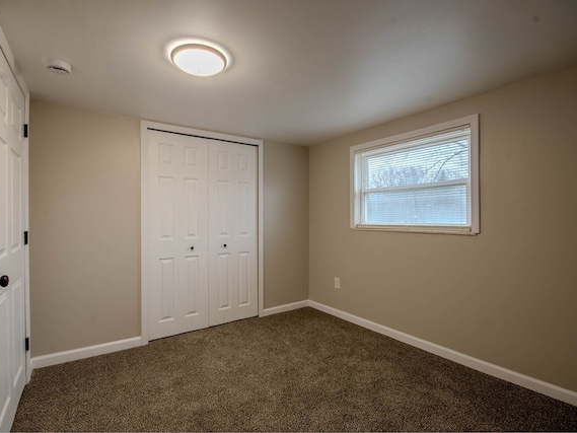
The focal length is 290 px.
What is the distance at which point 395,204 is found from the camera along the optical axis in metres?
3.14

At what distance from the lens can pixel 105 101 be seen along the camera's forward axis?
8.03 feet

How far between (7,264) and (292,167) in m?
3.08

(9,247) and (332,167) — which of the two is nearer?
(9,247)

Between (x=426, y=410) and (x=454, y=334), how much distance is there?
35.9 inches

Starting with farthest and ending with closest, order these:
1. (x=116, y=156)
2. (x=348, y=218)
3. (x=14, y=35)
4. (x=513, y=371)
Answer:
(x=348, y=218) → (x=116, y=156) → (x=513, y=371) → (x=14, y=35)

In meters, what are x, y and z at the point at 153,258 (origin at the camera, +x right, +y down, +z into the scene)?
(-1.40, 0.43, 2.97)

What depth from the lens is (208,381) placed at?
7.27 ft

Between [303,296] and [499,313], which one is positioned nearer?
[499,313]

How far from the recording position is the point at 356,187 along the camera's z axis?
3.51m

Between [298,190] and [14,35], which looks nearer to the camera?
[14,35]

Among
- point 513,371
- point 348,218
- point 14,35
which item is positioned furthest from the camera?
point 348,218

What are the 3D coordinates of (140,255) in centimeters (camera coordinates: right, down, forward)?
(-149, 39, 286)

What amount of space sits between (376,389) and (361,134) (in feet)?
8.43

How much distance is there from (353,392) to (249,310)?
1816 millimetres

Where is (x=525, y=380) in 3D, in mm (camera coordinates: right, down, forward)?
(1724, 1198, 2198)

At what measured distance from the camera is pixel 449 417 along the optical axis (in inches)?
73.6

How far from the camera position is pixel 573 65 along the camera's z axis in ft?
6.61

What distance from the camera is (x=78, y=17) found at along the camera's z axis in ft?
4.73

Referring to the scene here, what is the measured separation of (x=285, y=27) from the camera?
61.6 inches

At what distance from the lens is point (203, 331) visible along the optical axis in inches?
127

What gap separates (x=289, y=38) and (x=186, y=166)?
1.95m

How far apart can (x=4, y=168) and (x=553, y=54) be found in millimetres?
3396
